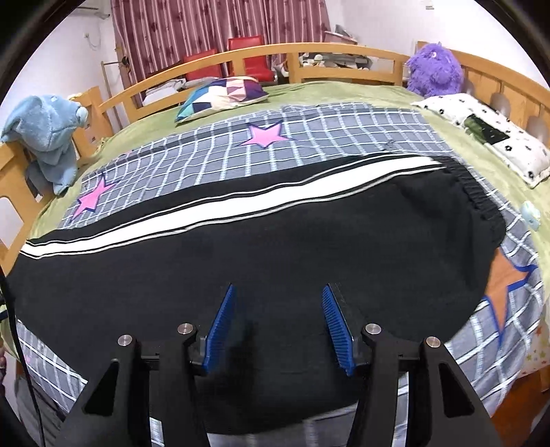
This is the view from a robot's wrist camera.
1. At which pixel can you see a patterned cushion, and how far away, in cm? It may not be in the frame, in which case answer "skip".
(223, 95), 67 cm
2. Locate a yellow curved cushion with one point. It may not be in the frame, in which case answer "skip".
skip
